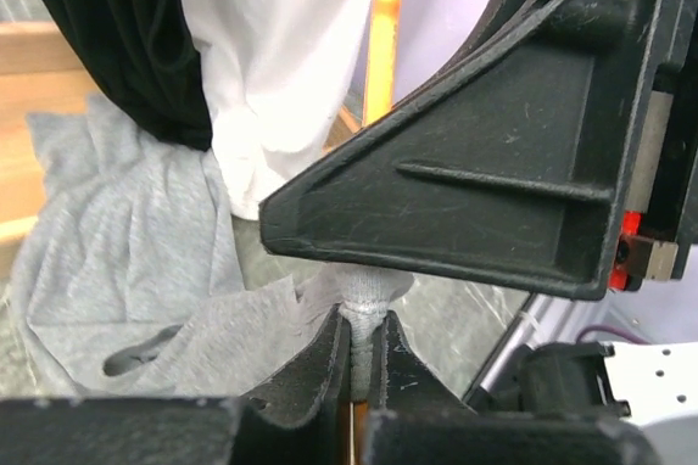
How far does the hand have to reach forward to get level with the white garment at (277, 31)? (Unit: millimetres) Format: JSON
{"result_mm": 282}

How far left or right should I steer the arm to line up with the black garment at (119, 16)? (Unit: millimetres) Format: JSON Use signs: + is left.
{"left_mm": 179}

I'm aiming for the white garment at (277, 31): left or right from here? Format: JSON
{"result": "left"}

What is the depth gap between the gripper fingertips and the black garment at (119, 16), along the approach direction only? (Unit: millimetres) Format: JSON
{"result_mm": 247}

